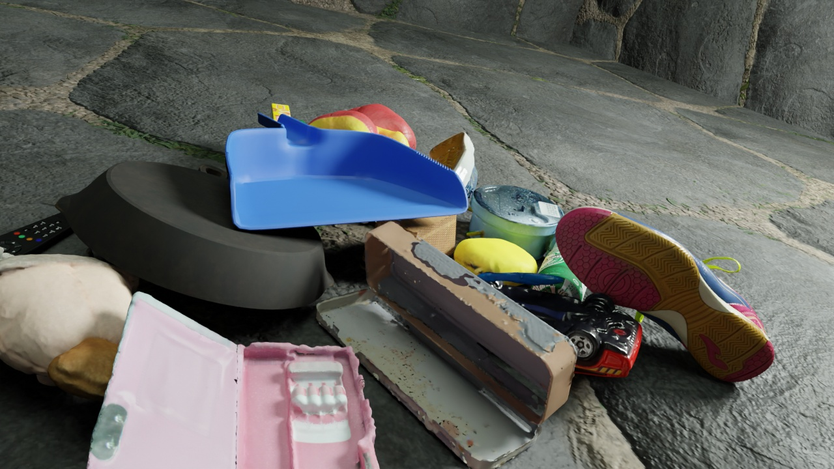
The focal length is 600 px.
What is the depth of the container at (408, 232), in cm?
65.1
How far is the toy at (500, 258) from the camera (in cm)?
66.5
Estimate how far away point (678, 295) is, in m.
0.54
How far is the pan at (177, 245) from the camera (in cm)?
60.0
